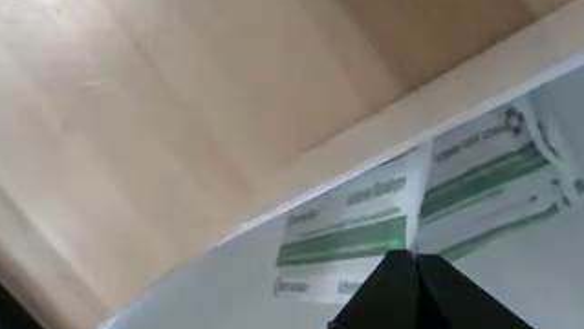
Can you tell how far point (348, 13) is from the camera?
A. 11 inches
B. 19 inches
C. 6 inches
C.
Tell me the distance from the viewpoint to point (559, 271).
A. 6 inches
B. 3 inches
C. 12 inches
A.
Check: point (520, 42) nearer than 10 inches to camera?
A. Yes
B. No
A.
Point (233, 134) nearer to the lens than point (497, 222)?
A. Yes
B. No
B.
Could you check which is nearer to the camera, point (480, 159) or point (398, 187)?
A. point (398, 187)
B. point (480, 159)
A.
How far apart are point (348, 13) and point (497, 222) in real space, point to point?
A. 1 inch
B. 3 inches
B.
Compute the norm of the vector from point (398, 187) to point (559, 271).
A. 3 inches
B. 1 inch
C. 2 inches
A.
